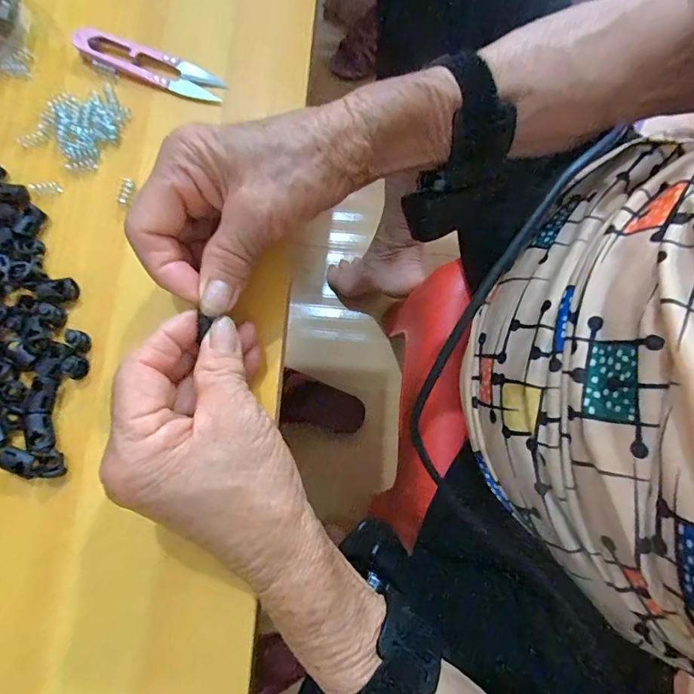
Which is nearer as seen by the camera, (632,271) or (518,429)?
(632,271)

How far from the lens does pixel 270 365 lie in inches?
9.97

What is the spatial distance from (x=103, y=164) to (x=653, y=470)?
13.49 inches

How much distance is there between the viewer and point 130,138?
281 millimetres

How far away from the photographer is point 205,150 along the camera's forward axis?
0.198 meters

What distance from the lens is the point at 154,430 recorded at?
17.9 cm

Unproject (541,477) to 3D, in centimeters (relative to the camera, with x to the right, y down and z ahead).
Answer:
(11.2, 7.5, 25.4)

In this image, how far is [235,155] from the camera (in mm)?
199

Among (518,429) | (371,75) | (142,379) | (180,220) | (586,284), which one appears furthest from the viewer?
(371,75)

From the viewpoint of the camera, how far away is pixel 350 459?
69.3cm

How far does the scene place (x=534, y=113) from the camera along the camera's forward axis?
24.1 cm

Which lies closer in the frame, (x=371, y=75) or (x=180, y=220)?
(x=180, y=220)

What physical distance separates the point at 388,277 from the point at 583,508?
0.482m

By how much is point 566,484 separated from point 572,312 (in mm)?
93

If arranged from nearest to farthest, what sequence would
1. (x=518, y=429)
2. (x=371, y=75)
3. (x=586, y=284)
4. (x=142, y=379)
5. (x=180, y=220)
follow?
(x=142, y=379) < (x=180, y=220) < (x=586, y=284) < (x=518, y=429) < (x=371, y=75)

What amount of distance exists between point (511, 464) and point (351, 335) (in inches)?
20.12

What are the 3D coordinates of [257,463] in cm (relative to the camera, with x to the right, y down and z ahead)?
(-3.7, 4.8, 18.3)

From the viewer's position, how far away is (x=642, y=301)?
20.5cm

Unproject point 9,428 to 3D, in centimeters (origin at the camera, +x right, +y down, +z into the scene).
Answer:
(-18.1, 4.4, 23.6)

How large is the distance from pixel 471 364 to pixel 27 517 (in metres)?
0.280

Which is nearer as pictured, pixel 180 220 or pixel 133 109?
pixel 180 220

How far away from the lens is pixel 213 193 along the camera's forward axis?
0.208 metres
